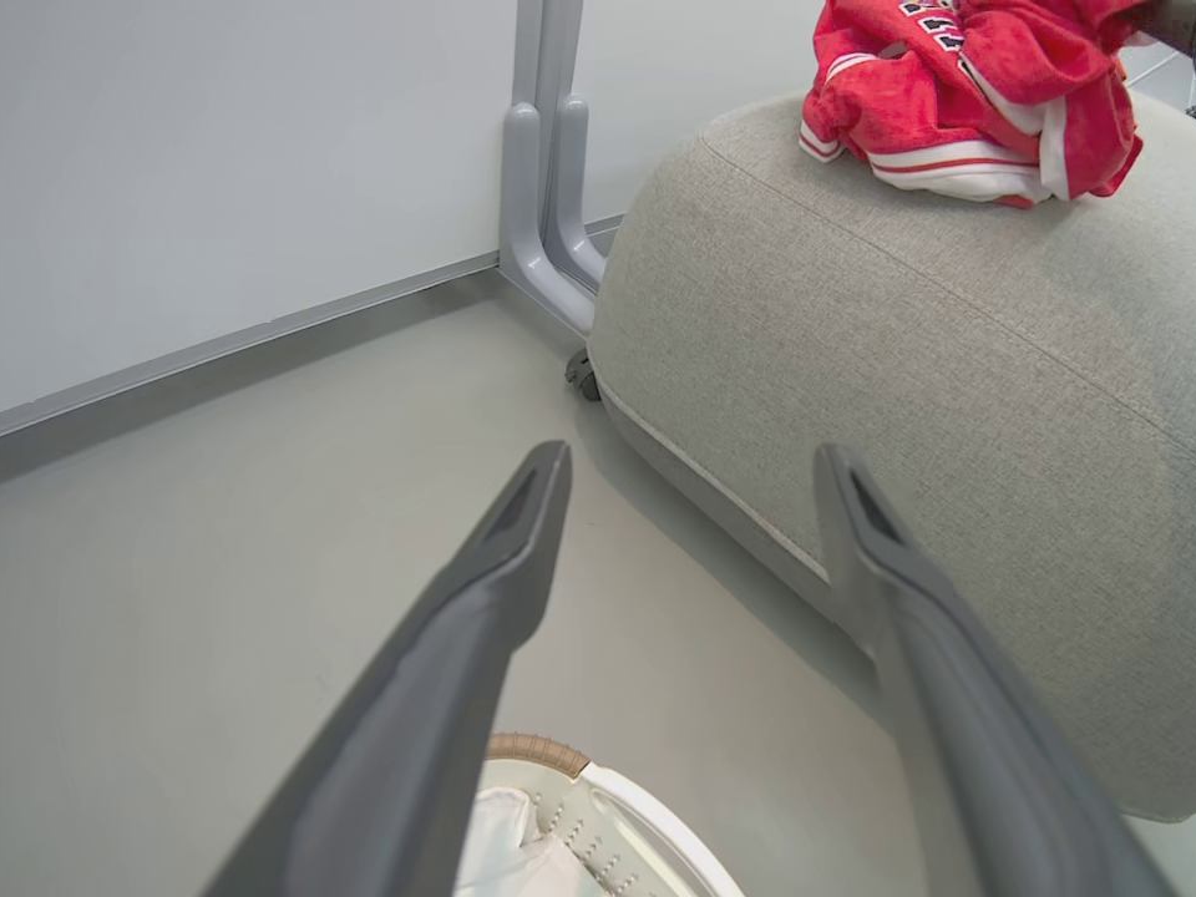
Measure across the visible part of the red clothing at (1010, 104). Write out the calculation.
Physical span ≈ 17.7 cm
Opposite edges: (804, 104), (1131, 104)
Span in the image = 1131 − 804 = 327 px
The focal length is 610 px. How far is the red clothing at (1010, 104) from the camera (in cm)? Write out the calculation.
Distance = focal length × physical span ÷ span in the image = 610 × 17.7 ÷ 327 = 33.0 cm
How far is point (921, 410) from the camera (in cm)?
35.0
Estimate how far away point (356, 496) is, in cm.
52.1
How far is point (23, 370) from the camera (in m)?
0.403
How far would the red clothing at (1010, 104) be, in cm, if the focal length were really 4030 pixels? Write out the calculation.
Distance = focal length × physical span ÷ span in the image = 4030 × 17.7 ÷ 327 = 218.1 cm
